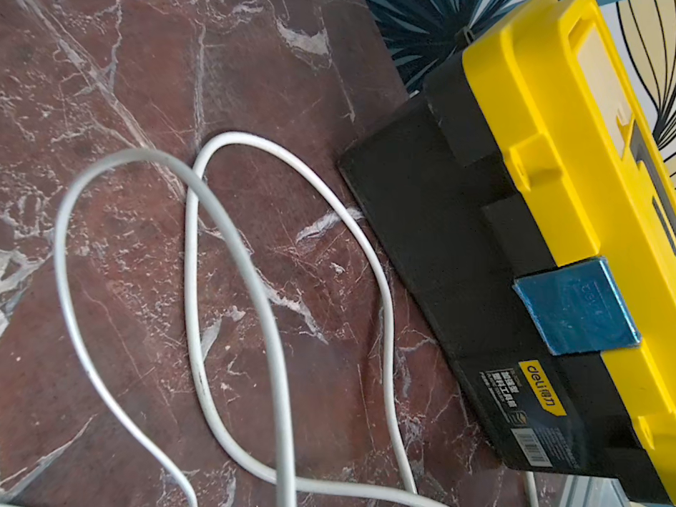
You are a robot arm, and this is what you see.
which one is more distant point column 669, row 340 or point column 2, row 75
Answer in a sentence.
It's point column 669, row 340.

Next, the distance between point column 13, row 244 and point column 410, row 293. Tell me briefly.
Estimated: 31.9cm.

Distance from camera to point column 13, row 244: does it exceed 13cm?
Yes.

distance camera point column 180, row 24
Tell me briefly.
32.7cm from the camera.

Measured from the camera, is point column 209, row 443 farther than point column 454, row 3?
No.

Could you estimate how far point column 410, row 293 is from the camera? Answer in a sentence.
Its depth is about 44.3cm.

